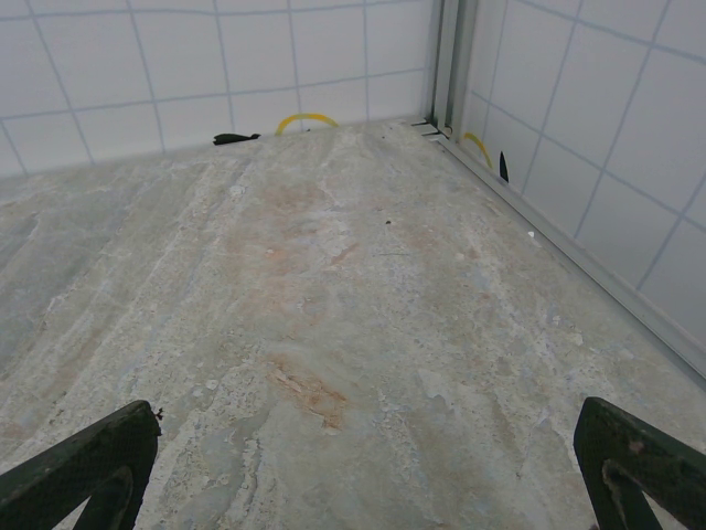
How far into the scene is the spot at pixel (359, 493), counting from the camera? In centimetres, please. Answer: Around 17 centimetres
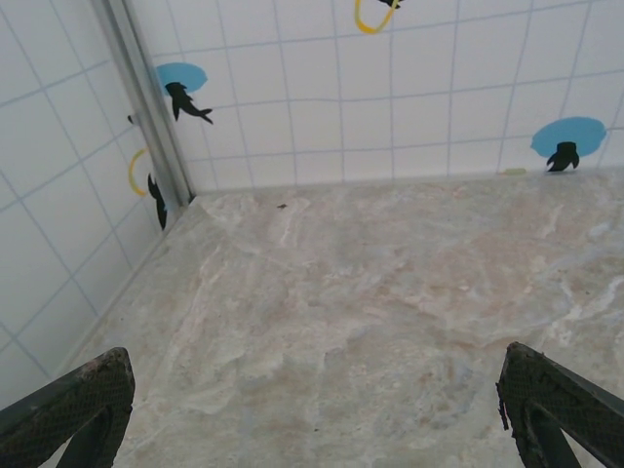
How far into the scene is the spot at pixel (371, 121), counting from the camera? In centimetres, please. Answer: Around 53 centimetres
